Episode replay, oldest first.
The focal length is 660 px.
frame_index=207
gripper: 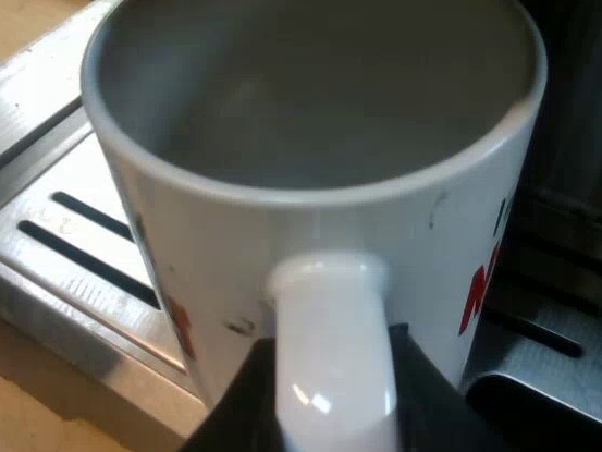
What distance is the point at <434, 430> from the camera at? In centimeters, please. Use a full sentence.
The point at <434, 430> lies at roughly 7.6 centimetres from the camera.

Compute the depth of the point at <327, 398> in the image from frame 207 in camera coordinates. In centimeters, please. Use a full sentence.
Relative to the camera, the point at <327, 398> in the image from frame 207 sits at a depth of 8.6 centimetres.

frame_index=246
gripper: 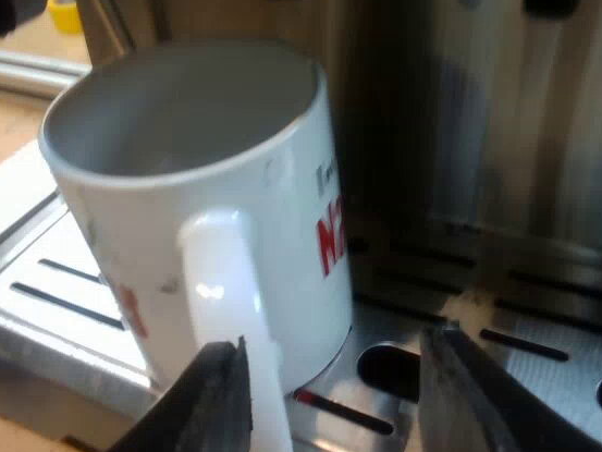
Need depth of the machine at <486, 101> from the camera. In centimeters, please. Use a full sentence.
The camera sees the machine at <486, 101> at a depth of 24.2 centimetres.

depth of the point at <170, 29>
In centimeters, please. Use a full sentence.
The distance between the lens and the point at <170, 29> is 29.9 centimetres.

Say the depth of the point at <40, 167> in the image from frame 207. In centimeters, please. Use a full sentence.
Along the camera's viewing axis, the point at <40, 167> in the image from frame 207 is 26.0 centimetres out.

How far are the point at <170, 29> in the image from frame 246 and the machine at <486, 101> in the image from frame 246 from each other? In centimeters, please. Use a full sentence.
distance from the point at <170, 29> in the image from frame 246 to the machine at <486, 101> in the image from frame 246 is roughly 14.4 centimetres

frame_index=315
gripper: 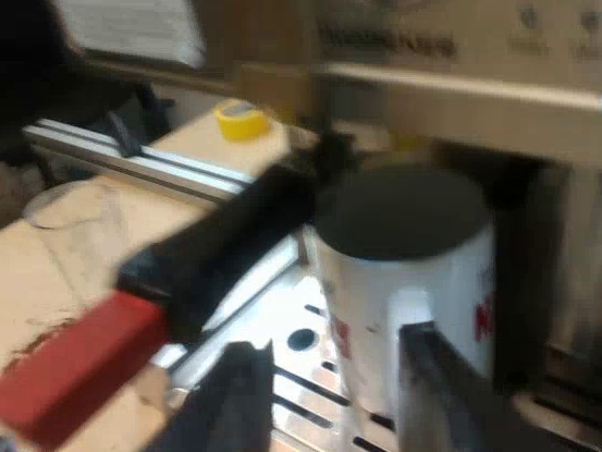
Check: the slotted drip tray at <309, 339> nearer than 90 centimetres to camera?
yes

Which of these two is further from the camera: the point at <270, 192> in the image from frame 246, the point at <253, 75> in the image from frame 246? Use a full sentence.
Looking at the point at <270, 192> in the image from frame 246 and the point at <253, 75> in the image from frame 246, the one further back is the point at <253, 75> in the image from frame 246.

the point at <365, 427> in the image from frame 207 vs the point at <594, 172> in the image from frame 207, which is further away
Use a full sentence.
Ranking the point at <365, 427> in the image from frame 207 and the point at <594, 172> in the image from frame 207 by depth, the farther comes out as the point at <594, 172> in the image from frame 207.

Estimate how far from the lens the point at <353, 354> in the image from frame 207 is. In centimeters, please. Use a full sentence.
The point at <353, 354> in the image from frame 207 appears at a camera distance of 9.1 centimetres.

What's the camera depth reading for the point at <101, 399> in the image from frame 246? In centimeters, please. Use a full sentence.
The z-distance from the camera to the point at <101, 399> in the image from frame 246 is 24.6 centimetres.

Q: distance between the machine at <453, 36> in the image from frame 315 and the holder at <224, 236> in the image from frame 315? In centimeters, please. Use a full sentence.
The 3D distance between the machine at <453, 36> in the image from frame 315 and the holder at <224, 236> in the image from frame 315 comes to 9.8 centimetres.

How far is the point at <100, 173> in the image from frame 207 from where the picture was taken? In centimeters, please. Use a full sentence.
The point at <100, 173> in the image from frame 207 lies at roughly 25.2 centimetres from the camera.

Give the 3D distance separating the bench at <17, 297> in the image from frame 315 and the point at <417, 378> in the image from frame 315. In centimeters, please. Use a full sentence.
The vector from the bench at <17, 297> in the image from frame 315 to the point at <417, 378> in the image from frame 315 has a length of 51.2 centimetres.

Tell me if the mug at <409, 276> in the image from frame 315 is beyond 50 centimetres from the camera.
no

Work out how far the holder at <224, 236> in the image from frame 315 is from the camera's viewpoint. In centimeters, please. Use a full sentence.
The holder at <224, 236> in the image from frame 315 has a depth from the camera of 21.9 centimetres.

